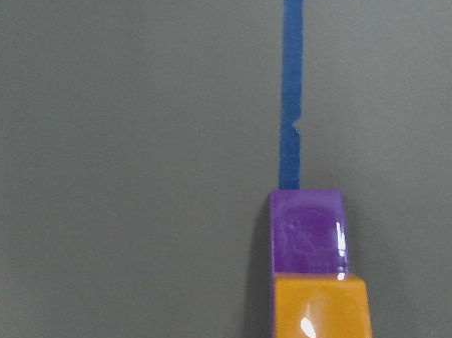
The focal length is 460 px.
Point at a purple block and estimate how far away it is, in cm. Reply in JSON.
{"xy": [307, 217], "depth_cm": 19.0}
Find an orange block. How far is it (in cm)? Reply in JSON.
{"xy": [322, 319], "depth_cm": 15.4}
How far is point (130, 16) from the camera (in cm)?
22.3
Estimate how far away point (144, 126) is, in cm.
21.7
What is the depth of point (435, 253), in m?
0.215
